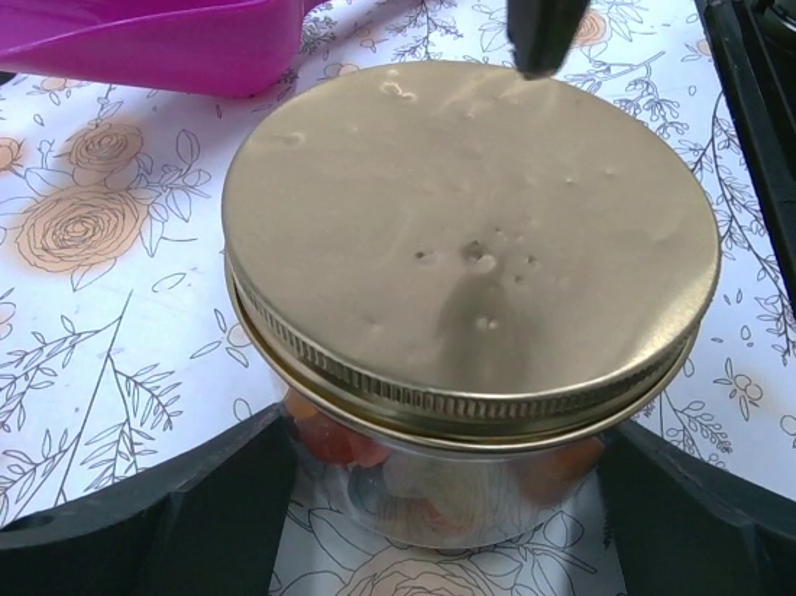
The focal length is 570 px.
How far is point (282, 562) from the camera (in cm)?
13.6
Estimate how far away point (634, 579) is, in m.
0.121
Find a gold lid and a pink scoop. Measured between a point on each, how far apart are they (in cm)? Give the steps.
Gold lid: at (473, 259), depth ~ 8.4 cm
Pink scoop: at (200, 47), depth ~ 18.6 cm
Offset across the image ~ 12.3 cm
Depth offset = 18.6 - 8.4 = 10.2 cm
Total distance = sqrt(offset across the image**2 + depth offset**2) = sqrt(12.3**2 + 10.2**2) = 16.0 cm
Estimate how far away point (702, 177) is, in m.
0.207
